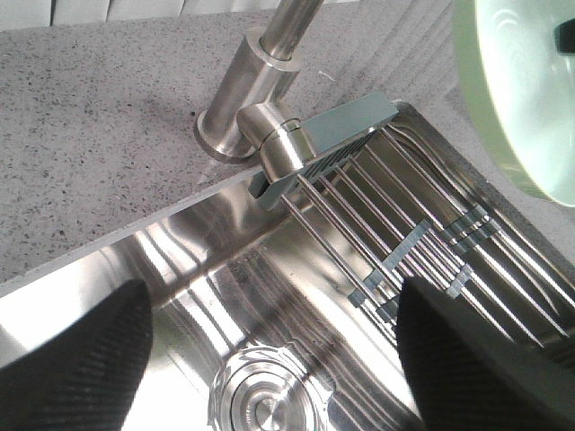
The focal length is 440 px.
Depth reading at the point at <538, 27>?
[A] 0.672 m
[B] 0.318 m
=> [B] 0.318 m
How far back from the lens is the point at <35, 300>?
[A] 0.259 m
[B] 0.546 m
=> [A] 0.259 m
Need the closer of the point at <195, 93> and the point at <282, 369> to the camera.
[A] the point at <195, 93>
[B] the point at <282, 369>
=> [A] the point at <195, 93>
Please tell me whether the point at <353, 338> or the point at <36, 258> is farther from the camera.
[A] the point at <353, 338>
[B] the point at <36, 258>
=> [A] the point at <353, 338>
